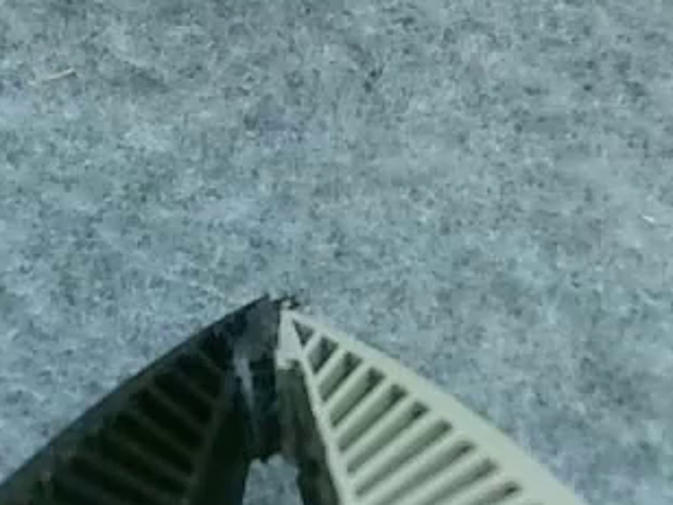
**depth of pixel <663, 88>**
About 13.4cm.

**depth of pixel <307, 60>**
About 13.6cm.

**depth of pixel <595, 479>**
About 13.2cm.

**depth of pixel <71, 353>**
About 13.4cm.

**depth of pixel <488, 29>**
About 13.3cm.

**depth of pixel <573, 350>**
About 13.2cm.

